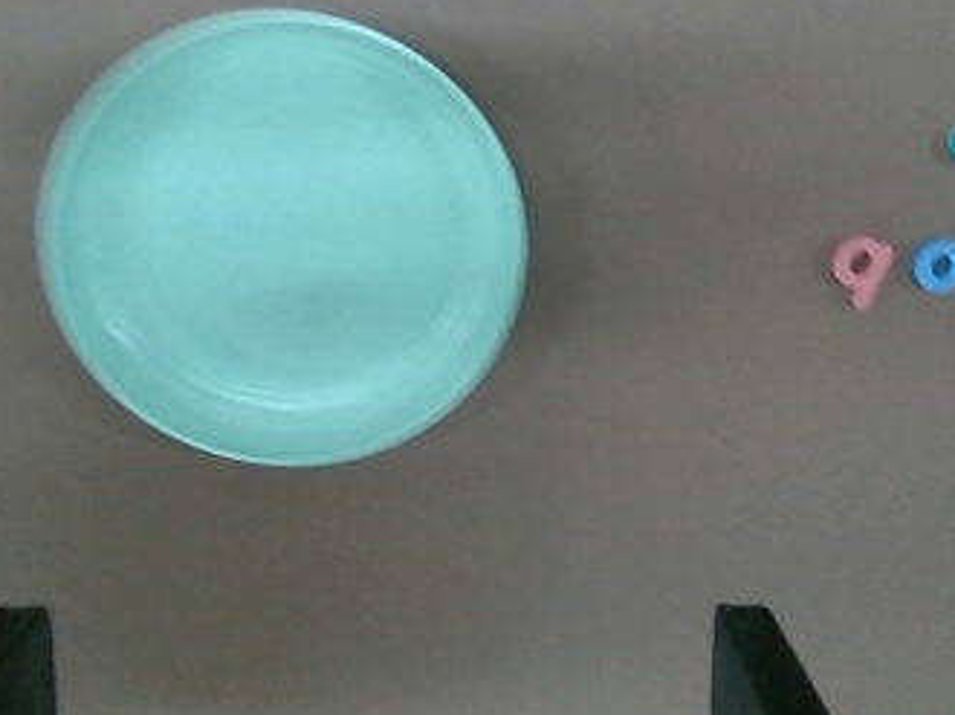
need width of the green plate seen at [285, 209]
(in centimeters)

20.1 cm

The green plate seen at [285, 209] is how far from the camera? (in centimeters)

48.5 cm

